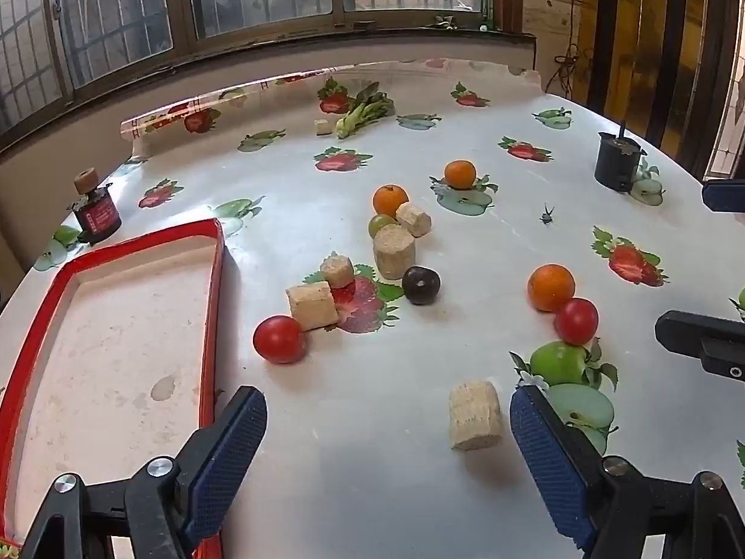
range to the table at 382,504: 17.2 cm
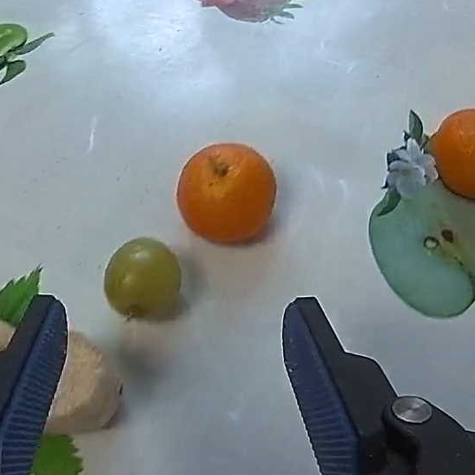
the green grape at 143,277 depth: 17.0 cm
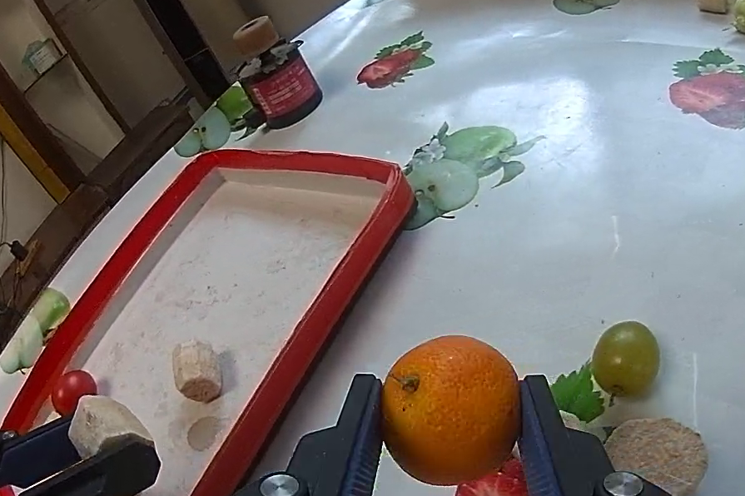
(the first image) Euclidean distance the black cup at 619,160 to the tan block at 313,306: 40.6 cm
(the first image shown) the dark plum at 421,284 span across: 2.9 cm
